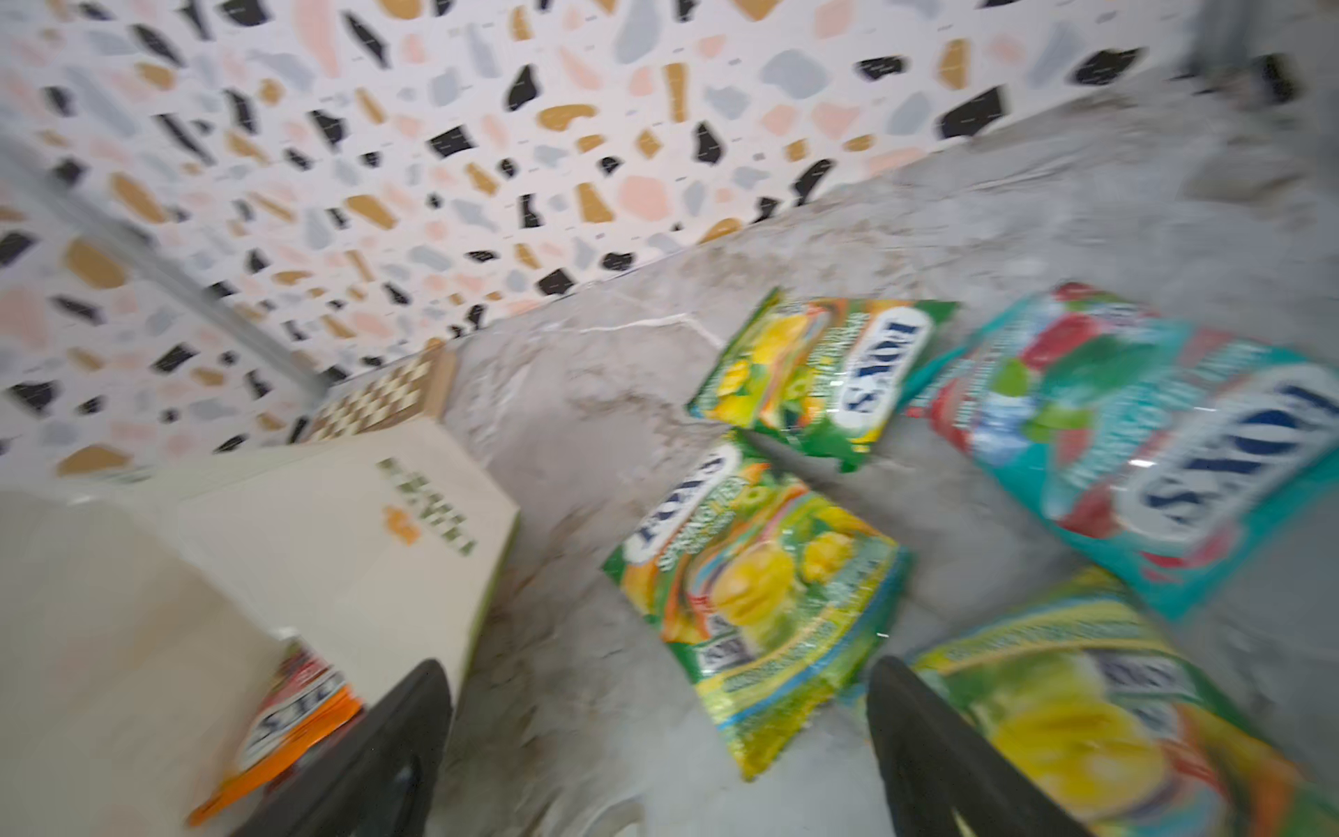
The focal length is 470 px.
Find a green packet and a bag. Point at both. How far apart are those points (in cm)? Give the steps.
Green packet: pixel (811, 370), depth ≈ 31.1 cm
Bag: pixel (1151, 428), depth ≈ 20.5 cm
Gap in the image plane ≈ 12.0 cm
Depth gap = 31.1 − 20.5 = 10.6 cm
Distance = √(gap in the image plane² + depth gap²) = √(12.0² + 10.6²) = 16.0 cm
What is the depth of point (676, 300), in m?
0.500
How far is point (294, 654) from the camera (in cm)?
34.5
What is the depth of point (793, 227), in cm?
47.9
